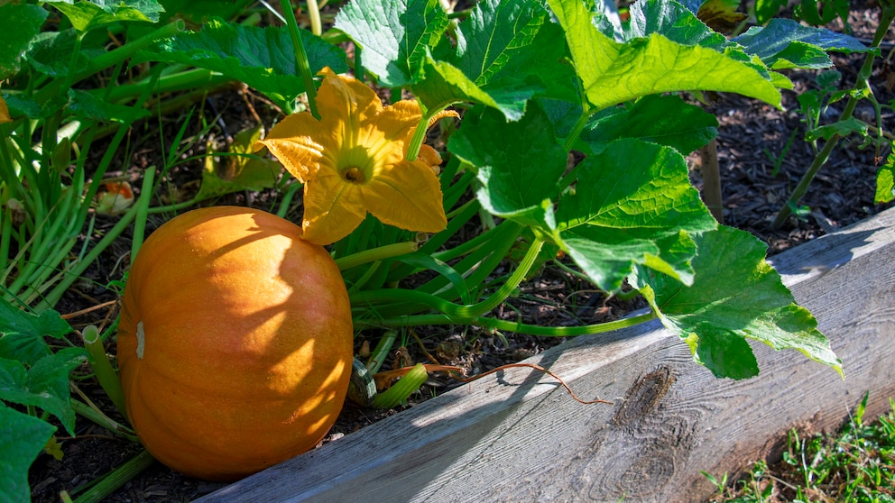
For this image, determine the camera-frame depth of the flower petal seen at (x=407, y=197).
Roughly 110.4 centimeters from the viewpoint.
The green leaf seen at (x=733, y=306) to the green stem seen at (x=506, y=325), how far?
It comes to 21.8 centimeters.
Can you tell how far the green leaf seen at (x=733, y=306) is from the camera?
The green leaf seen at (x=733, y=306) sits about 115.6 centimeters away.
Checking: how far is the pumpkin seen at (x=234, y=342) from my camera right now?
Roughly 105.1 centimeters.
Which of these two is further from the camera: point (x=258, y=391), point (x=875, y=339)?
Point (x=875, y=339) is further.
